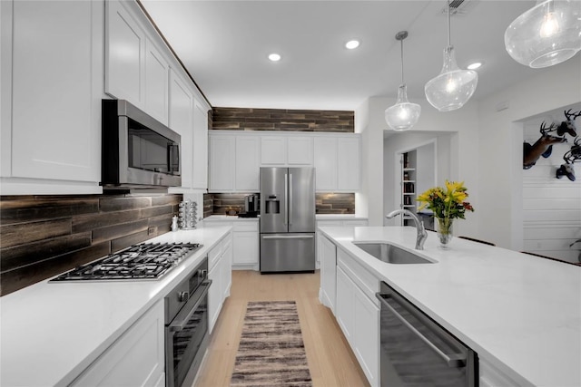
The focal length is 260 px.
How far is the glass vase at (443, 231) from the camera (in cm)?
185.8
